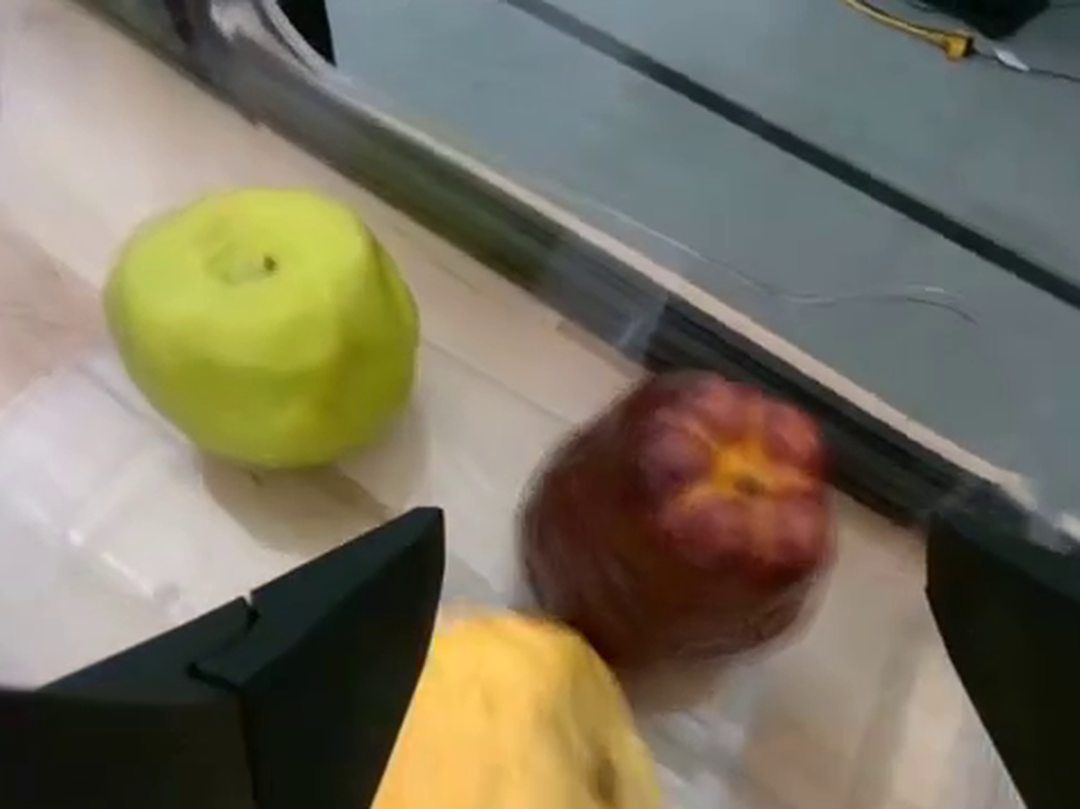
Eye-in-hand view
For my lab report, what is the width of the green toy apple in inches? Roughly is fine. Number only.
3

Which of the green toy apple and the yellow-red toy fruit is at the greater distance from the camera?
green toy apple

